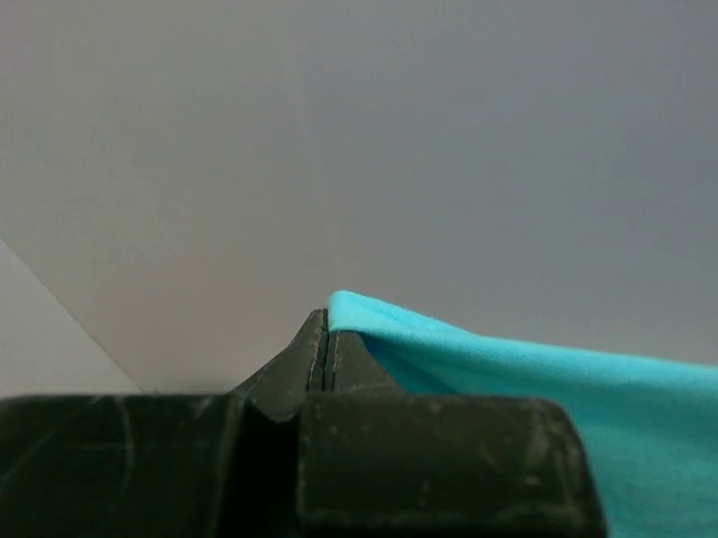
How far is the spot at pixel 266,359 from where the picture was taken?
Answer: Around 26.2 inches.
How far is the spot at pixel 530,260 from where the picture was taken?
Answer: Around 19.3 inches.
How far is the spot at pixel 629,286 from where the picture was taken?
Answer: Around 19.8 inches.
